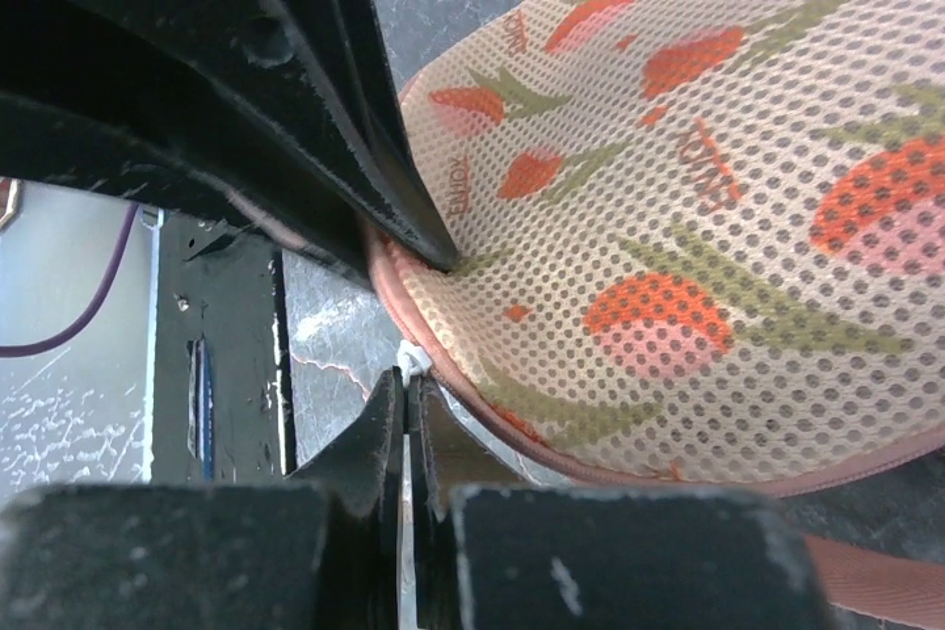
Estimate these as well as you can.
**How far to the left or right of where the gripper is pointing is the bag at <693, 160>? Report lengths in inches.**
Right: 2.3 in

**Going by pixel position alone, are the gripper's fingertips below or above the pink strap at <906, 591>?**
Above

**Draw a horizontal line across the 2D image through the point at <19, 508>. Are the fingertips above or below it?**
Above

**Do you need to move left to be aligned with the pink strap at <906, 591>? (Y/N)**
N

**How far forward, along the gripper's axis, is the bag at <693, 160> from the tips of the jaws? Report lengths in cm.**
1.8 cm

